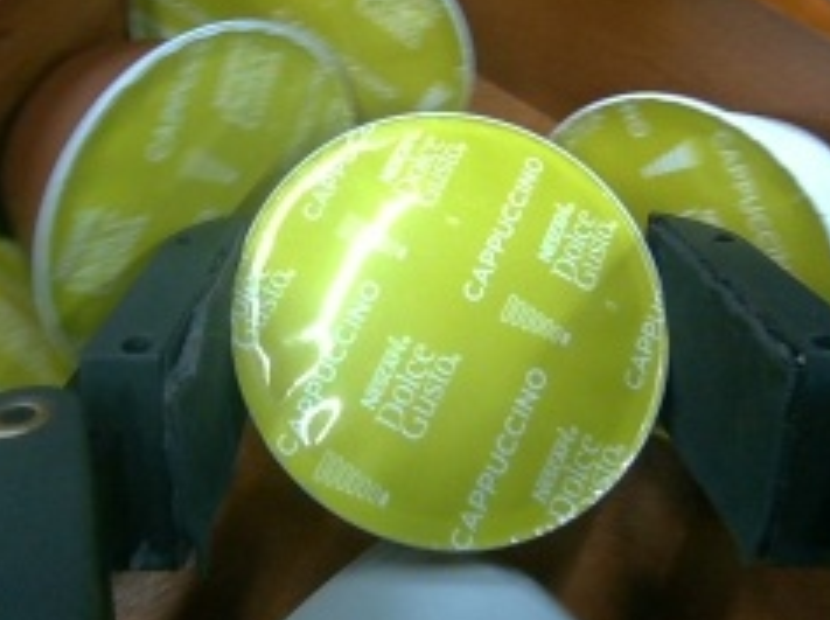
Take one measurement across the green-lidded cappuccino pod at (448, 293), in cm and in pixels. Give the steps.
Actual size ≈ 4.6 cm
Opposite edges: (448, 113), (448, 548)
Apparent size = 548 − 113 = 435 px
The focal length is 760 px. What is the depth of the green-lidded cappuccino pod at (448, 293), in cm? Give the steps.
Distance from the camera = focal length × actual size ÷ apparent size = 760 × 4.6 ÷ 435 = 8.0 cm
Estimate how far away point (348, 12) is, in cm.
10.9
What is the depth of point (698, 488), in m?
0.12
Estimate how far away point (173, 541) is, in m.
0.07
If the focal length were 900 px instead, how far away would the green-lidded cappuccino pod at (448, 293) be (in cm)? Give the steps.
Distance from the camera = focal length × actual size ÷ apparent size = 900 × 4.6 ÷ 435 = 9.5 cm
